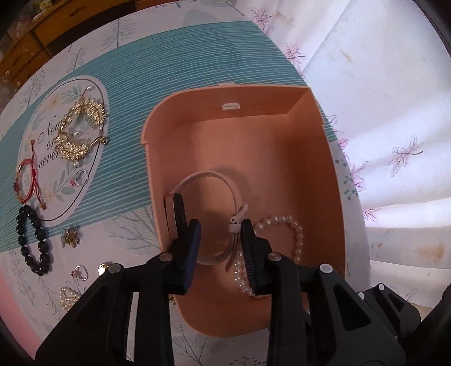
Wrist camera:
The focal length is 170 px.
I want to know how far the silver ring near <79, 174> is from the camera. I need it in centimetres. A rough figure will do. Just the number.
13
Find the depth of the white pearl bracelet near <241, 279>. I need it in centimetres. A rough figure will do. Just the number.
13
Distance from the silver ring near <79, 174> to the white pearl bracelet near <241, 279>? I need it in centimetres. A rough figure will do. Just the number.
19
